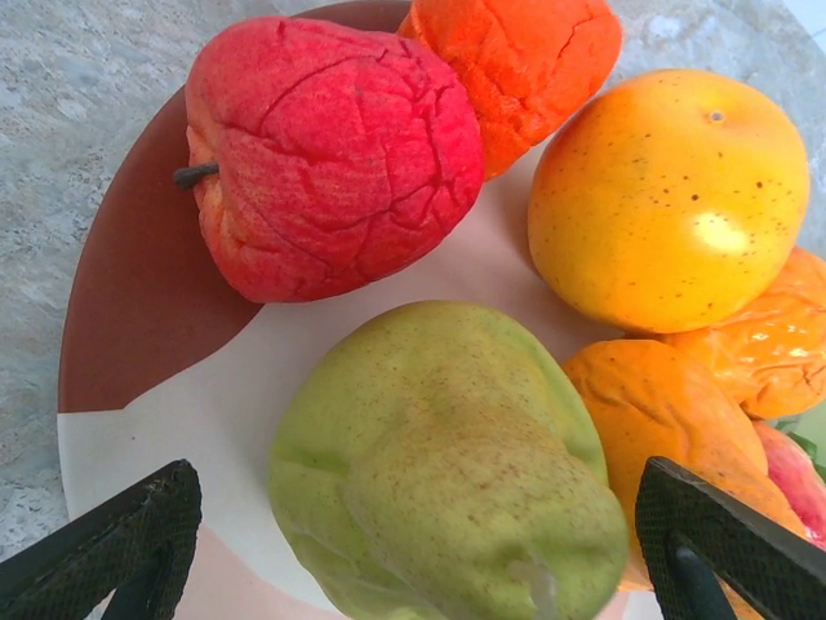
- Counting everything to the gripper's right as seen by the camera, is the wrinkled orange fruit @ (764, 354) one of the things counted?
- Yes.
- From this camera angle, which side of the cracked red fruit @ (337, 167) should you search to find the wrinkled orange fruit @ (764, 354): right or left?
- Right.
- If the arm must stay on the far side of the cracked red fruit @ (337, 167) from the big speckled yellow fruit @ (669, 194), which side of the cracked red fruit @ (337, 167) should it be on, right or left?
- Left.
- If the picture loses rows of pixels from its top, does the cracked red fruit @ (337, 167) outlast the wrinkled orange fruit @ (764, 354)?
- No.
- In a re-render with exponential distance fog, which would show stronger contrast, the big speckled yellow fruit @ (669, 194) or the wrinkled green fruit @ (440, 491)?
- The wrinkled green fruit.
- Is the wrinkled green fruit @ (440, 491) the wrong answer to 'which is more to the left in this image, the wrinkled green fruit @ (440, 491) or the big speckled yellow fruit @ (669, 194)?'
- No.
